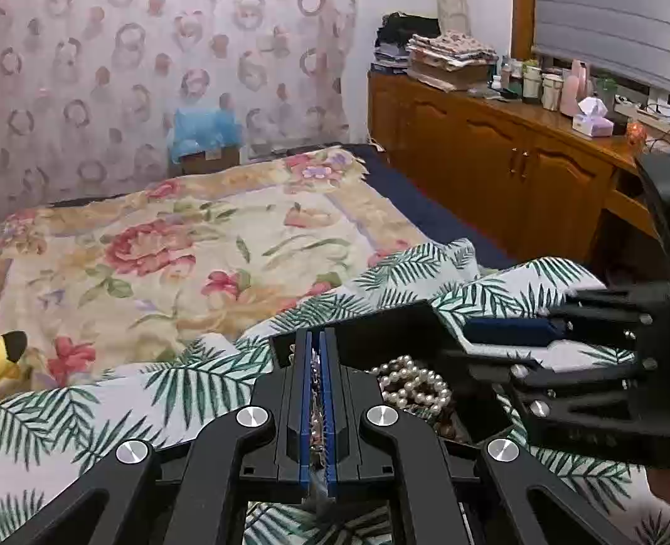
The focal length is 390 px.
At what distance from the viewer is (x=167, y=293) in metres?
0.821

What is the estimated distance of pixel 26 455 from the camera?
0.216 metres

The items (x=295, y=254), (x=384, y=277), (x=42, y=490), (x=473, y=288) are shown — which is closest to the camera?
(x=42, y=490)

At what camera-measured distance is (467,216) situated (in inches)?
67.48

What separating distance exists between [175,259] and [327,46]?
60.59 inches

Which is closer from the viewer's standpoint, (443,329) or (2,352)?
(443,329)

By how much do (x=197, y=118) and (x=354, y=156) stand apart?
918 mm

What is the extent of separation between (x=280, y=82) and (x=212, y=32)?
1.510 feet

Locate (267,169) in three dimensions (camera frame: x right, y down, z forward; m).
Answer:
(-0.244, -0.372, 1.356)

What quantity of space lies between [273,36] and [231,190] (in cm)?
106.0

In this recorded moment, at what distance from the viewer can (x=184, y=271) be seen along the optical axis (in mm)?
890

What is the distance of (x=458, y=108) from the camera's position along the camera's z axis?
1.543 meters

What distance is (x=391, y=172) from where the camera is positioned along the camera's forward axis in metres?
1.357

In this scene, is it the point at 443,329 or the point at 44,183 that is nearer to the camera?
the point at 443,329

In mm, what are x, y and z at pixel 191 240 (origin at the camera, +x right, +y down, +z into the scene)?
(-395, -84, 1010)

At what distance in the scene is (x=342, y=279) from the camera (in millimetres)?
857

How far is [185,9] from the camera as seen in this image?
146.0 cm

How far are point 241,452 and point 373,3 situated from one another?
236.0 cm

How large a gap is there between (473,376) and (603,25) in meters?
1.816

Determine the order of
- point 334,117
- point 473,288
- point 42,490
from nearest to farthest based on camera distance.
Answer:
point 42,490 < point 473,288 < point 334,117

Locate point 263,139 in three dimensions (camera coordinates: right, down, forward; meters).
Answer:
(-0.388, -0.728, 2.002)

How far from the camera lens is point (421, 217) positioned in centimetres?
110.9
